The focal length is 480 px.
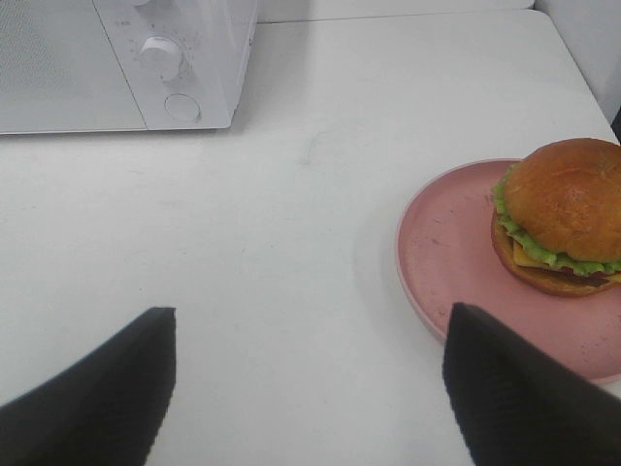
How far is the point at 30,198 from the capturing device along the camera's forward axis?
1.624ft

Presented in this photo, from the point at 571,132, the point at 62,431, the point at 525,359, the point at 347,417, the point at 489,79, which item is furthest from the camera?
the point at 489,79

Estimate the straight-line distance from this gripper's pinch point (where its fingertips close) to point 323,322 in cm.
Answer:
26.2

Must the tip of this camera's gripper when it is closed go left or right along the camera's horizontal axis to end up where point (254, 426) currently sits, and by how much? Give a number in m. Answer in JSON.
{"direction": "left", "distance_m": 0.038}

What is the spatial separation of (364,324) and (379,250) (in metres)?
0.072

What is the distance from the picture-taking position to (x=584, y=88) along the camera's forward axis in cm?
54.4

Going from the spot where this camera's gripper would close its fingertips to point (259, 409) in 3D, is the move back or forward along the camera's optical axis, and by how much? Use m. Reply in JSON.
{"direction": "forward", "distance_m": 0.216}

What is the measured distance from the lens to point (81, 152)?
53.5cm

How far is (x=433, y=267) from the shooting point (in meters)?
0.404

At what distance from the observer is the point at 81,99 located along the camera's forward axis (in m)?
0.498

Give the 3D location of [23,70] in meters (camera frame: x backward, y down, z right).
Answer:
(-0.474, -0.140, -0.278)

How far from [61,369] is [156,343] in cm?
31.9

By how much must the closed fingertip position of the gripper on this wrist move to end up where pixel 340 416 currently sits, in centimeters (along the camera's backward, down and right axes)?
(-20.9, 10.5, 2.0)

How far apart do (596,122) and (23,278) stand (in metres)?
0.573

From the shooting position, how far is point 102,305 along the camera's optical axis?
15.89 inches

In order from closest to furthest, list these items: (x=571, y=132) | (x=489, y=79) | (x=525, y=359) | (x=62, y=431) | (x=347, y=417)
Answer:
(x=62, y=431) → (x=525, y=359) → (x=347, y=417) → (x=571, y=132) → (x=489, y=79)

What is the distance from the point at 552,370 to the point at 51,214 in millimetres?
491

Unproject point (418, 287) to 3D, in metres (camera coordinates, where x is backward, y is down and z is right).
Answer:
(-0.391, 0.059, 0.087)

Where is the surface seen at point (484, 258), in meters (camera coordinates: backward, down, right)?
(-0.406, 0.037, 0.145)

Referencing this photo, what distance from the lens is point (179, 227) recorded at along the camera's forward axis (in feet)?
1.490

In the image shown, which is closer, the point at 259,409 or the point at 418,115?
the point at 259,409

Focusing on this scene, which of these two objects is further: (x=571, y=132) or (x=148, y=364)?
(x=571, y=132)

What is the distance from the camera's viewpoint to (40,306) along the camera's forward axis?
1.344ft

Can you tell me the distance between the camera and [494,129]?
512mm

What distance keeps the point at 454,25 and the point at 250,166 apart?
358mm

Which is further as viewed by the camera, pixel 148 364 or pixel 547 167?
pixel 547 167

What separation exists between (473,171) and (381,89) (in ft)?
0.586
